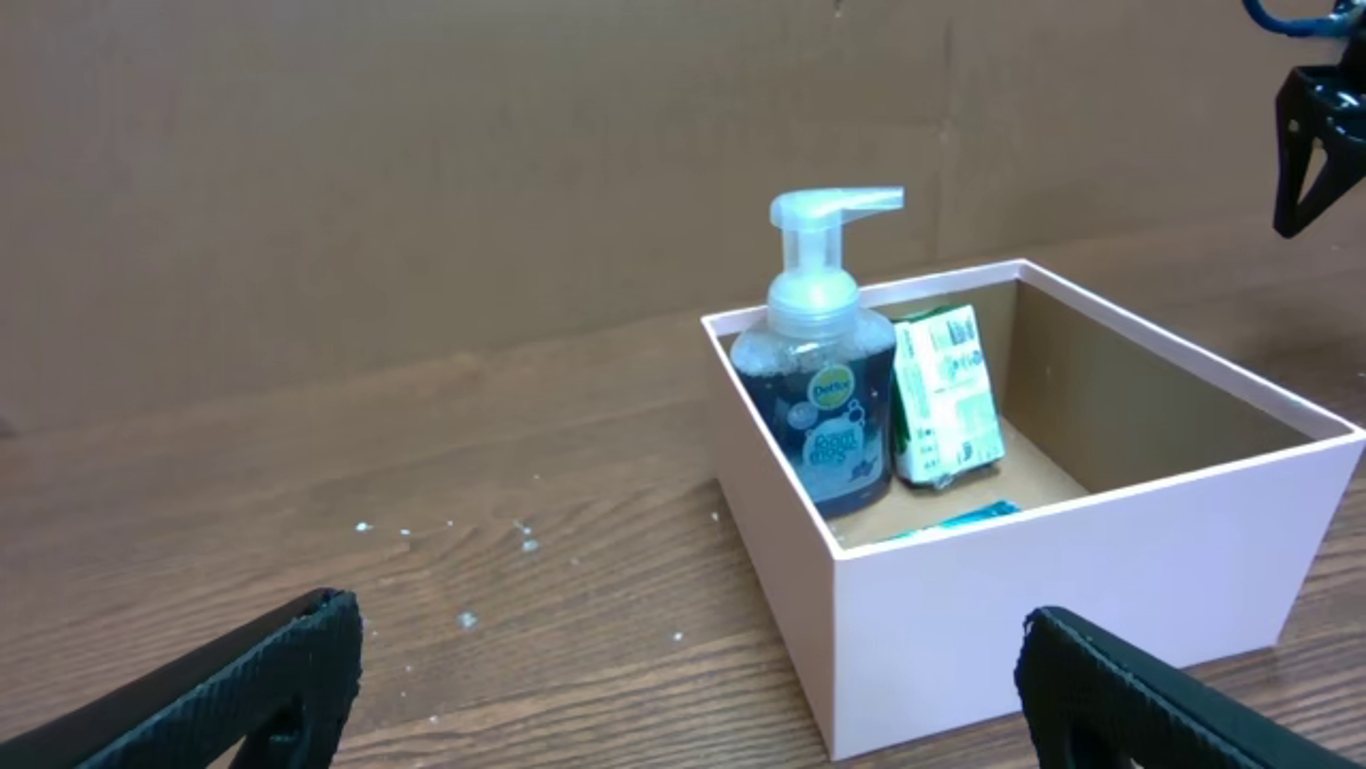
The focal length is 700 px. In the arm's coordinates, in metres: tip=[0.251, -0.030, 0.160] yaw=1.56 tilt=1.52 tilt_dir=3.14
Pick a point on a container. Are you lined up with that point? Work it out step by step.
Container: pixel (1068, 577)
Going straight down, the gripper lands: below the image
Offset right in the image ≈ 0.115 m
Offset up in the image ≈ 0.099 m
Image right, in the arm's axes = (cos(yaw), sin(yaw)) = (cos(1.56), sin(1.56)) = (0.011, 1.000)
Image up, in the arm's axes = (-sin(yaw), cos(yaw)) = (-1.000, 0.011)
Move = offset right × image right + offset up × image up = 0.115 × (0.011, 1.000) + 0.099 × (-1.000, 0.011) = (-0.098, 0.116) m
New position = tip + move = (0.251, -0.030) + (-0.098, 0.116) = (0.153, 0.086) m
Distance to move = √((-0.098)² + 0.116²) = 0.152 m
Lined up (within 0.02 m)? 0.152 ≥ 0.02, so no
